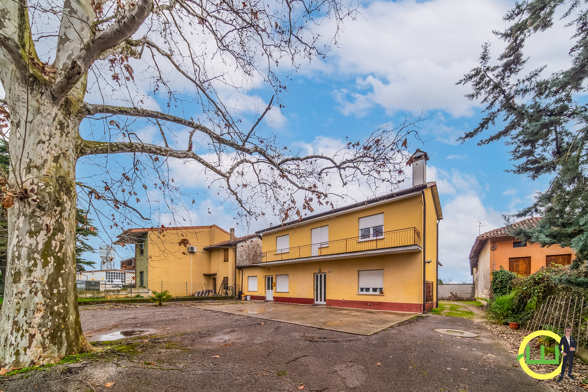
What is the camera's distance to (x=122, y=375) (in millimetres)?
4020

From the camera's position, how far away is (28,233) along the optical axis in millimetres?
4137

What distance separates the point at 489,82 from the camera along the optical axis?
7895mm

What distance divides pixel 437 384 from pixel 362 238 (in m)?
11.6

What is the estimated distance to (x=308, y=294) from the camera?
61.7ft

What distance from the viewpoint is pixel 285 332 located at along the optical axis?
7.98 metres

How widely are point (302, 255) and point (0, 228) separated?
16.2 meters

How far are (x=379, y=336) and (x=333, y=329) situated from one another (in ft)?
4.53

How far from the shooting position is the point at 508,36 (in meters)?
7.23

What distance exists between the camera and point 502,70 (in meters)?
7.70

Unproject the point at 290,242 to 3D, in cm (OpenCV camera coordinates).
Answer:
(-23, 348, 2088)

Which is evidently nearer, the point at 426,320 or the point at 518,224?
the point at 518,224

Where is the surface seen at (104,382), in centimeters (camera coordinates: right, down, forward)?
(-252, 247, 373)

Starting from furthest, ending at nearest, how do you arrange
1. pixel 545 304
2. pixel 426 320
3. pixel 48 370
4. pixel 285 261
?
pixel 285 261 → pixel 426 320 → pixel 545 304 → pixel 48 370

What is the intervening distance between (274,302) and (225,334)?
45.5 feet

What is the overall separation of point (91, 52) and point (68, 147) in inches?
63.8

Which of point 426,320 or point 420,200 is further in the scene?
point 420,200

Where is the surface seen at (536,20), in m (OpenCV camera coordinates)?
(5.56, -4.01, 6.44)

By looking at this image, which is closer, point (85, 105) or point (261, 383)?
point (261, 383)

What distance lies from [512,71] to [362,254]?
32.5 feet

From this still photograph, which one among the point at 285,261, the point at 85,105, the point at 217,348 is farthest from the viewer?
the point at 285,261

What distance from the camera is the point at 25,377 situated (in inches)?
143

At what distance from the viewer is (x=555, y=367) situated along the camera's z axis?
5312 mm
